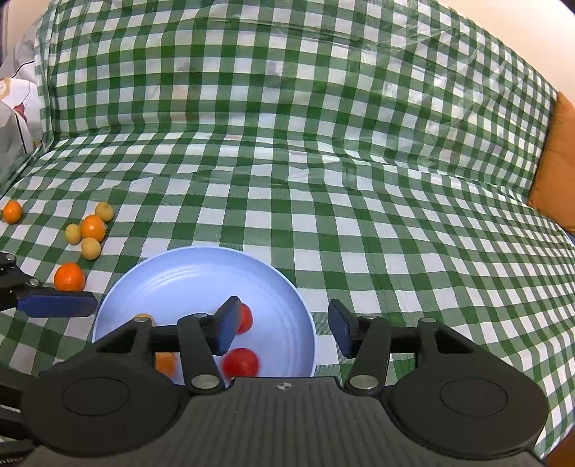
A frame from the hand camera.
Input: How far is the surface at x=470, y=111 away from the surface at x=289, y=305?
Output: Approximately 64 centimetres.
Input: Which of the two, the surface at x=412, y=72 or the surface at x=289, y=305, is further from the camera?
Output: The surface at x=412, y=72.
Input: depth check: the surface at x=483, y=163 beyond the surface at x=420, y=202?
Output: Yes.
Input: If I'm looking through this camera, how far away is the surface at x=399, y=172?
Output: Approximately 49 centimetres.
